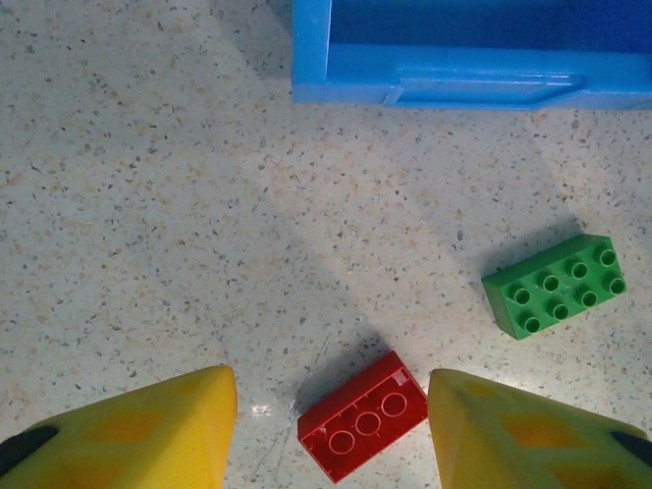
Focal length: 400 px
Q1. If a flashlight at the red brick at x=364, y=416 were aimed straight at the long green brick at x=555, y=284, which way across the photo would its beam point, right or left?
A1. right

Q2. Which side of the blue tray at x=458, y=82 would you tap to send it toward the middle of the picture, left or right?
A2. right

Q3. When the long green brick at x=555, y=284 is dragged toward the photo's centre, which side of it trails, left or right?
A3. right

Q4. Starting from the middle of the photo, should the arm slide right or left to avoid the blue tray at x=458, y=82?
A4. left

